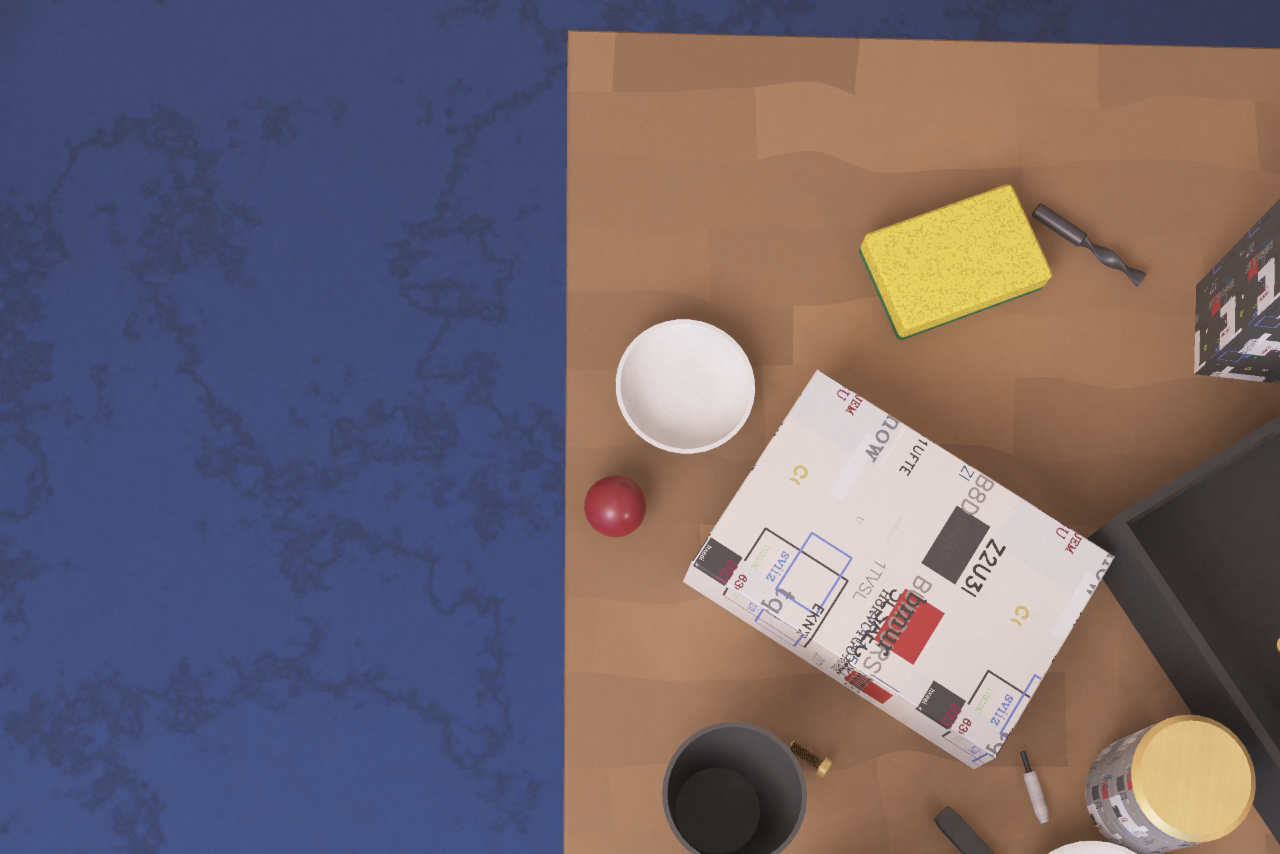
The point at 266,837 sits 7 feet from the camera.
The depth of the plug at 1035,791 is 4 feet.
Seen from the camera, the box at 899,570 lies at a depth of 4 feet.
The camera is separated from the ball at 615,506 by 4 feet.
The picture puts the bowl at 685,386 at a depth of 5 feet.
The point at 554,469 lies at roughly 7 feet from the camera.
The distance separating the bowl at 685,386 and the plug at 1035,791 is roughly 1 foot.
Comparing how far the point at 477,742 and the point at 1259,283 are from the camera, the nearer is the point at 1259,283.
